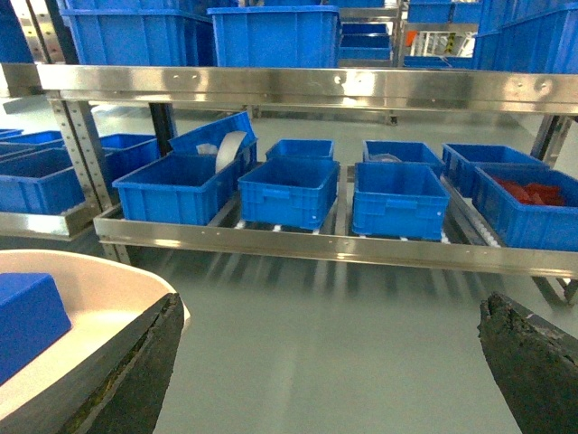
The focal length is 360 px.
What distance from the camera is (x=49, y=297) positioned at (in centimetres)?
25.1

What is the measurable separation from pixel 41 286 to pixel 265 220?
3.816 ft

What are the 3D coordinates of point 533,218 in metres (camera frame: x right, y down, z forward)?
(0.786, -0.022, 1.189)

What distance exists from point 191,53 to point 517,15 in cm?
111.6

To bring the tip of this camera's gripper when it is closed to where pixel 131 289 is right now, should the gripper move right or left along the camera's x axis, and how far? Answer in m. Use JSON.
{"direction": "left", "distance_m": 0.133}

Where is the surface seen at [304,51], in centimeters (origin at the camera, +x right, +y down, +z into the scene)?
(2.6, -47.5, 99.1)

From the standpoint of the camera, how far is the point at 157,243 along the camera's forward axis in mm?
1379

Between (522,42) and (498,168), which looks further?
(498,168)

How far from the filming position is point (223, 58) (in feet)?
3.34

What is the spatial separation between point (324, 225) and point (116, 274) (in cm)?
120.6

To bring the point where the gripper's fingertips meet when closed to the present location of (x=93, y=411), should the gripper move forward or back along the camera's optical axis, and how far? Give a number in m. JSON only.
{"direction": "back", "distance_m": 0.038}

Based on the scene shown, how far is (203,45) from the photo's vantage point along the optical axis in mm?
1155

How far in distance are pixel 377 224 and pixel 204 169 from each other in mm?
879

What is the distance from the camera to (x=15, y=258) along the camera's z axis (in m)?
0.27

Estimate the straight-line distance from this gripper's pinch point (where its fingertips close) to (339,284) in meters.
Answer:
1.52

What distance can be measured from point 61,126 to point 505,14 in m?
1.70

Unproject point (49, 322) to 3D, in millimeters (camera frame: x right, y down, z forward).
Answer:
(-171, 68, 250)

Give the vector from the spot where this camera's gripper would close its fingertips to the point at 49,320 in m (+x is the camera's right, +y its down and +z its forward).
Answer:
(-0.180, 0.043, 0.149)

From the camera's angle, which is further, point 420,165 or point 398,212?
point 420,165

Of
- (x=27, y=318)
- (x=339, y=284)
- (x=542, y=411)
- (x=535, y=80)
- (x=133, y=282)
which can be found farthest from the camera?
(x=339, y=284)

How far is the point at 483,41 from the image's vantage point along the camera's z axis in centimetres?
160.0

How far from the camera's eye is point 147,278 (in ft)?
0.89

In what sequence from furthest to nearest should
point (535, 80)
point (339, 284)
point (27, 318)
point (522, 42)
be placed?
point (339, 284) > point (522, 42) > point (535, 80) > point (27, 318)

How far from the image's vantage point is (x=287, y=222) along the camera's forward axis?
1.39m

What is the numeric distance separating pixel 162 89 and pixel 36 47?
1.635 feet

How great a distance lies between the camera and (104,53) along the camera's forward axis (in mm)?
1071

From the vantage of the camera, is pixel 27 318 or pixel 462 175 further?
pixel 462 175
